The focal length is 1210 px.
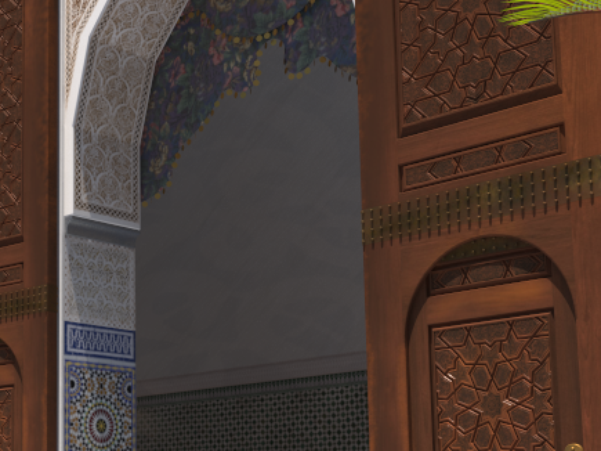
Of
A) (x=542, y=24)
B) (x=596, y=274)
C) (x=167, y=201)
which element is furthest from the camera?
(x=167, y=201)

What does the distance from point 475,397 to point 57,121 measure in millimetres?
1614

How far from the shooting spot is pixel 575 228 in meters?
2.34

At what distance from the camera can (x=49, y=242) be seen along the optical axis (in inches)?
132

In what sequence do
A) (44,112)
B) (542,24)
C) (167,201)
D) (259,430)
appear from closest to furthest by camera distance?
(542,24)
(44,112)
(259,430)
(167,201)

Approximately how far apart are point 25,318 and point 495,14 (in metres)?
1.57

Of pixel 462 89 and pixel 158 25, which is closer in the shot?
pixel 462 89

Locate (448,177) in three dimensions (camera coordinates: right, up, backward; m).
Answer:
(0.30, 0.09, -2.54)

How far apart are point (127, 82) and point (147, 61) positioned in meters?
0.10

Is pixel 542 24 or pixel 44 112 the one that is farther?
pixel 44 112

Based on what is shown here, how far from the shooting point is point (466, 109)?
254 centimetres

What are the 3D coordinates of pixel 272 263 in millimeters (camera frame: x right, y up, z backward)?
(-138, -189, -5987)

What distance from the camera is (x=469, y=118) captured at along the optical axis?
8.33 ft

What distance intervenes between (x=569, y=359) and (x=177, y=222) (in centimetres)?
433

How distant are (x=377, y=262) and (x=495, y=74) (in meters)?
0.45

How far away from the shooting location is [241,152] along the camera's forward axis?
6.25 m

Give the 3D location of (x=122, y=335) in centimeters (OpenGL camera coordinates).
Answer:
(-52, -32, -351)

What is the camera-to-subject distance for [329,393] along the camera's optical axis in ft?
18.5

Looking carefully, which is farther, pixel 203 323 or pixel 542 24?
pixel 203 323

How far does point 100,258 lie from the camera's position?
11.5ft

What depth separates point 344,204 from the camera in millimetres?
5766

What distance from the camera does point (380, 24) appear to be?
272 centimetres

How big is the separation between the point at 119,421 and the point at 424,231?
4.28 ft
